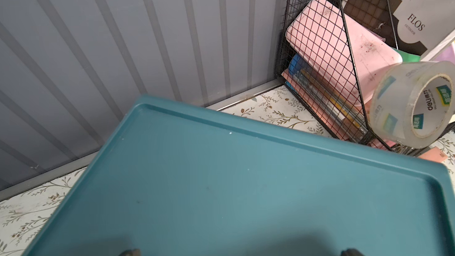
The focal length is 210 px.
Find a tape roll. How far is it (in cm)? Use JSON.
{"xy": [415, 95], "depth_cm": 25.8}
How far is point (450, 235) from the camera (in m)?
0.10
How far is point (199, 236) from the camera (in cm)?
10.4
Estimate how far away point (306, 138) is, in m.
0.13
